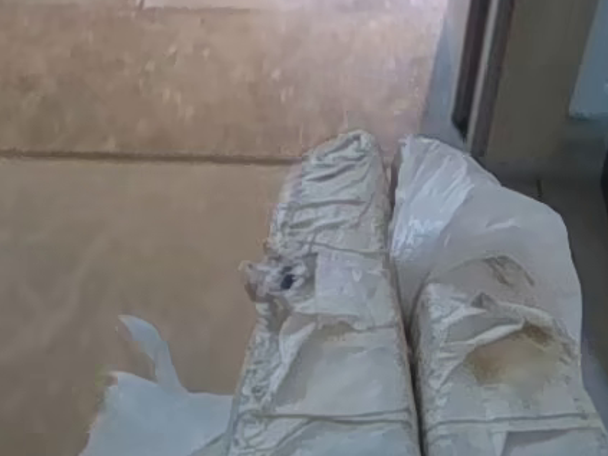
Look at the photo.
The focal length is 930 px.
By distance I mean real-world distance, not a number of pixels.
d(the spot at pixel x=232, y=340, the spot at pixel x=51, y=394): 7 inches
excess range of the spot at pixel x=427, y=19 relative to the spot at pixel x=232, y=340: 11 inches
the spot at pixel x=562, y=111 z-depth: 37 inches
the spot at pixel x=408, y=82 camera distance: 43 inches
measured depth of the spot at pixel x=184, y=127: 41 inches
depth reading for the spot at pixel x=51, y=394: 33 inches
